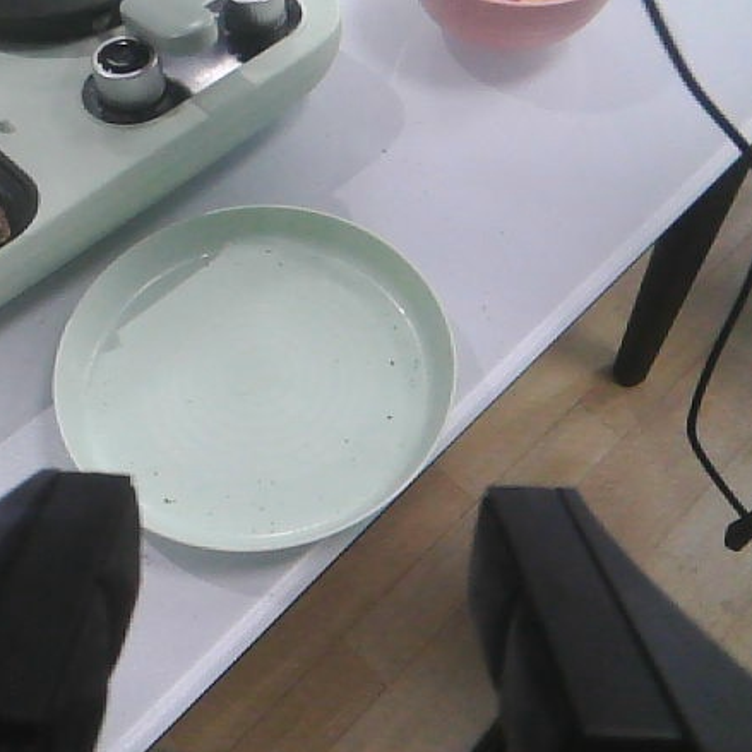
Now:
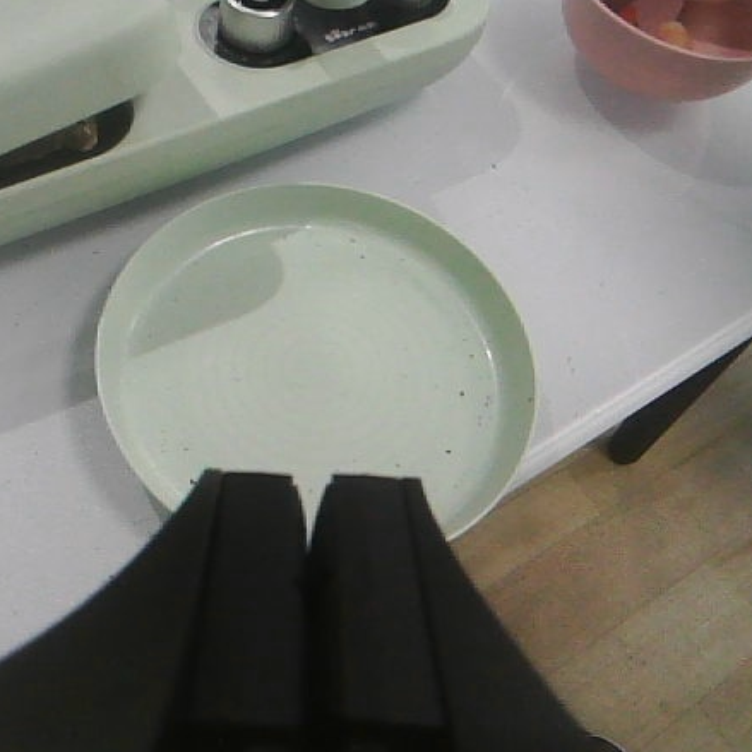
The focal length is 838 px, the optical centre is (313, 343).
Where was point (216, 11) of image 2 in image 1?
[93, 82]
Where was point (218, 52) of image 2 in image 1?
[103, 117]
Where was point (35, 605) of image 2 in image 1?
hidden
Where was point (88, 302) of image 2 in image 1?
[44, 367]
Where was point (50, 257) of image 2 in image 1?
[3, 336]
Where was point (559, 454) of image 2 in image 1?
[491, 395]
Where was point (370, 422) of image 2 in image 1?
[314, 409]
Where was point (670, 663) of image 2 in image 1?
[722, 563]
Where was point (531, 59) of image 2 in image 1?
[402, 42]
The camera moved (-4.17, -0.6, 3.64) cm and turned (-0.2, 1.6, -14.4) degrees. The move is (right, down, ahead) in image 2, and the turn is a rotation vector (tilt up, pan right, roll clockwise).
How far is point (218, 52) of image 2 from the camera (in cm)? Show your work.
Match in image 1: (103, 117)
Lens distortion: small
Without the rotation = (103, 117) rotated by (0.2, -1.6, 14.4) degrees = (142, 64)
Parallax in x = 142 − 218 = -76 px
Pixels from centre = 142 − 313 = -171 px
Depth = (focal length × move right − pixels from centre × move ahead) / parallax = (838 × (-4.17) − (-171) × 3.64) / (-76) = (-3494.46 − (-622.44)) / (-76) = -2872.02 / (-76) = 37.8 cm
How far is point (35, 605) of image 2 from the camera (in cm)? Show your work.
Match in image 1: hidden, so can't triangulate
Depth by eye ≈ 30.4 cm
